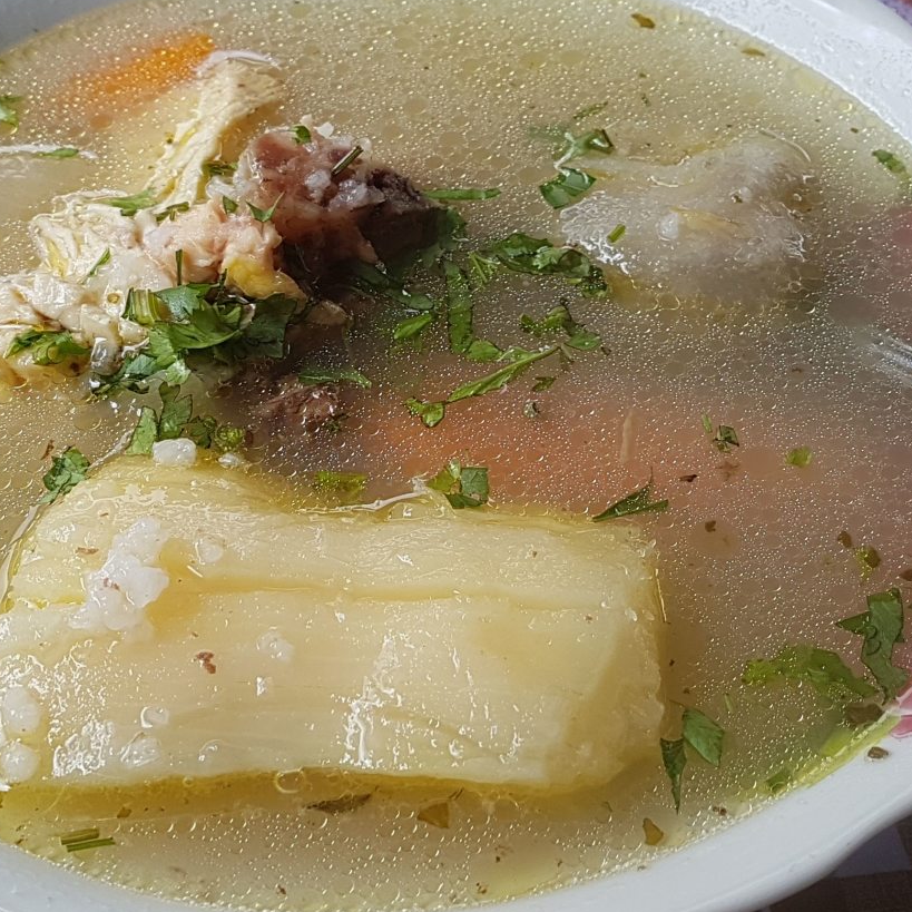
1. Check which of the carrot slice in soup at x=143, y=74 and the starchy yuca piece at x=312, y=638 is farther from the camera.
The carrot slice in soup is further away.
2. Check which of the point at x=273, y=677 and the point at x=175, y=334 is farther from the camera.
The point at x=175, y=334 is further away.
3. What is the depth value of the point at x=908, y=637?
Depth: 19.9 cm.
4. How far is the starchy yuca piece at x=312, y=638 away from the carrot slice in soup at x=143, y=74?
~12.0 cm
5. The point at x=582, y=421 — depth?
Looks like 22.4 cm.
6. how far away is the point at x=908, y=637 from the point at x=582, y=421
Best guess: 5.4 cm.
